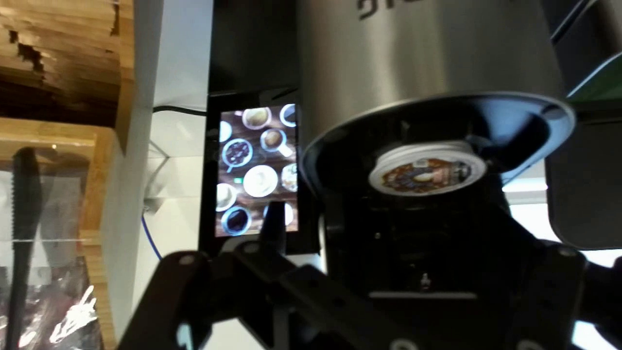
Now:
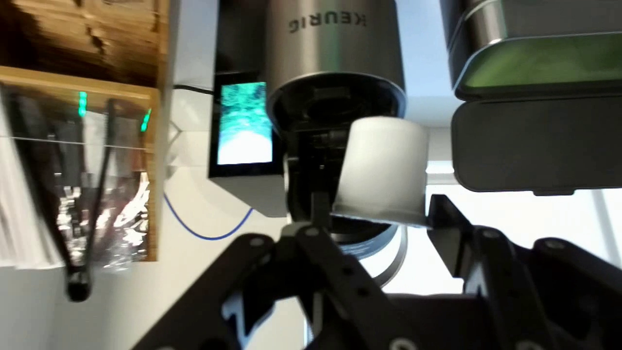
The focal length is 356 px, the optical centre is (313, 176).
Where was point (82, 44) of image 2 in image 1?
[8, 58]
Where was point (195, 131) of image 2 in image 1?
[186, 157]
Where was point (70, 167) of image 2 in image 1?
out of view
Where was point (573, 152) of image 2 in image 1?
out of view
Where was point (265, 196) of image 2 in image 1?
hidden
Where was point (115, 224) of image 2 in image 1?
[52, 338]
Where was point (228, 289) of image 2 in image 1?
on the gripper
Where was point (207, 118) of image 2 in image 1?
[201, 143]
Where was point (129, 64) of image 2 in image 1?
[83, 85]
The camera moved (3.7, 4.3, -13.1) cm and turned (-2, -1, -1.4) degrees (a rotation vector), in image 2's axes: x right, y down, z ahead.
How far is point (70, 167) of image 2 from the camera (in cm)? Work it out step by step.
Same point in image 1: out of view, so can't triangulate
Estimated depth ≈ 34.5 cm
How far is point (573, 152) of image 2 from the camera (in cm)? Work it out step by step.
Same point in image 1: out of view, so can't triangulate
Estimated depth ≈ 41.7 cm
